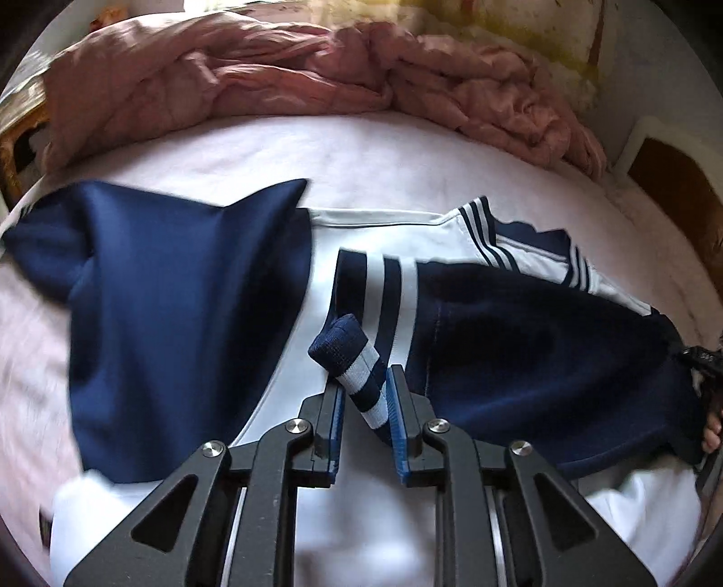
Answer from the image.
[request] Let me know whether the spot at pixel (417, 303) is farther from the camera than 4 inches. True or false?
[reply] True.
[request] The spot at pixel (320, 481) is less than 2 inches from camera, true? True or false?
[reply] False.
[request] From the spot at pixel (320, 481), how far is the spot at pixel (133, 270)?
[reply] About 7.1 inches.
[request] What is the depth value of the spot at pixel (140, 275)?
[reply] About 5.6 inches.
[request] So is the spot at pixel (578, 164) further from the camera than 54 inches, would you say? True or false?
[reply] False.
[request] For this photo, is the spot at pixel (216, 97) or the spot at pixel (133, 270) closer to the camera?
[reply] The spot at pixel (133, 270).
